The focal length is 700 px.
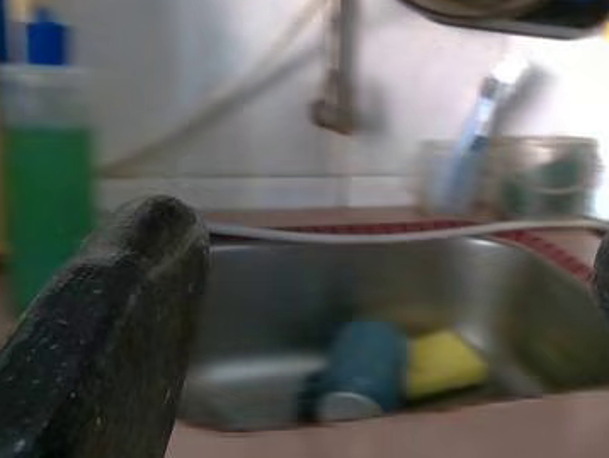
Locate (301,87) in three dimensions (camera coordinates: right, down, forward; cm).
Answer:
(-0.2, -14.7, 70.7)

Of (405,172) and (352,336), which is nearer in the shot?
(352,336)

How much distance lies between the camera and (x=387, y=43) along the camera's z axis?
0.713 metres

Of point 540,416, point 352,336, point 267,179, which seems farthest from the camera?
point 267,179

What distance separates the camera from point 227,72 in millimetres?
685

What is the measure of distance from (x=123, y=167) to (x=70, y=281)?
639 mm

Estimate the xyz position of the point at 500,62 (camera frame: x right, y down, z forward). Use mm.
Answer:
(221, -188, 749)

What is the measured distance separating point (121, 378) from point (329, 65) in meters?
0.636

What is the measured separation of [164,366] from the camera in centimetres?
8.6

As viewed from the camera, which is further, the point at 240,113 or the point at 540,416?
the point at 240,113

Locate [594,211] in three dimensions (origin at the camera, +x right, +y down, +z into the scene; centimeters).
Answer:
(32.2, -1.9, 74.0)

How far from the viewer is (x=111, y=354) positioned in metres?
0.068

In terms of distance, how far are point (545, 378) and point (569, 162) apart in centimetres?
22.3

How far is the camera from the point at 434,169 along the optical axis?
0.718 metres

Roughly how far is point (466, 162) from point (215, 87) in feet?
0.887

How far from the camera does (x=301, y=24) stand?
26.92 inches

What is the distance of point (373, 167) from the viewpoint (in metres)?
0.756

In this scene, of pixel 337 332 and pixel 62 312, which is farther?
pixel 337 332

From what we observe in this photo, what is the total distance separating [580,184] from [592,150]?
0.045m

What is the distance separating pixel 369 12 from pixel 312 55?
75 mm

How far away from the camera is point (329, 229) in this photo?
0.690 meters

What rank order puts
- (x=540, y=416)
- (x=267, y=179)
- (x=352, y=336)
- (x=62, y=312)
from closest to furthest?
(x=62, y=312) → (x=540, y=416) → (x=352, y=336) → (x=267, y=179)

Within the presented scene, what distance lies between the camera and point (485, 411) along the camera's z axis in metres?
0.387
